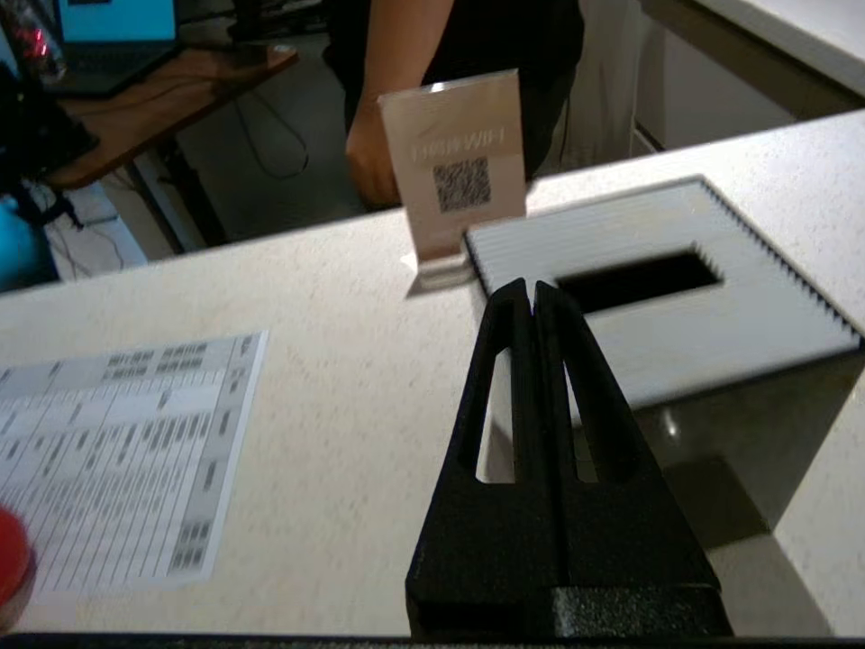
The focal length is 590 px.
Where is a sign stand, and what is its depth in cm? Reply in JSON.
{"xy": [454, 162], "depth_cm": 46.0}
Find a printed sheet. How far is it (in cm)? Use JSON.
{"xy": [74, 451], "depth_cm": 41.2}
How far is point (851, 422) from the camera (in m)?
0.361
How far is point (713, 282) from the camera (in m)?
0.263
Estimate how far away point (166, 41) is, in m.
1.235
